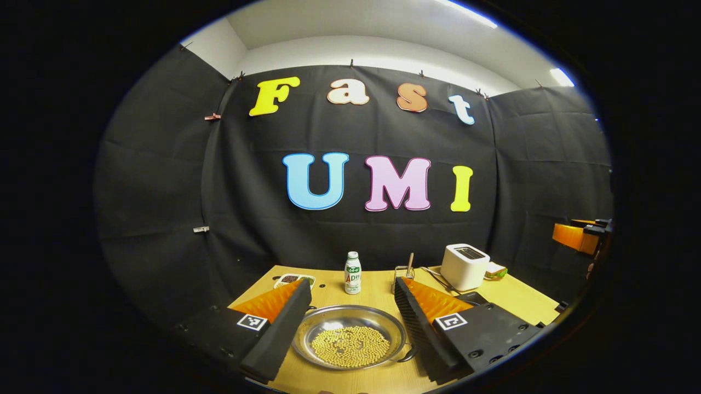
Query: How distant is the toaster at 464,266 from the wooden handle at 411,258? (Unit: centimetres) A rough figure will do.
Result: 23
Query: From where this photo was taken, how far away is the wooden handle at 411,258? (Unit: centimetres) A rough figure will do.
Result: 66
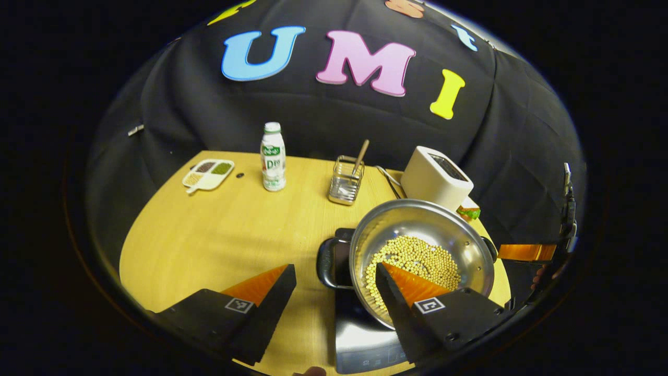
Query: How distant is point 291,69 from the pot at 420,255? (Unit: centimetres) A rough figure will do.
Result: 75
Query: From where this photo was taken, how far away is the pot at 420,255? (Unit: centimetres) A rough figure will do.
Result: 27
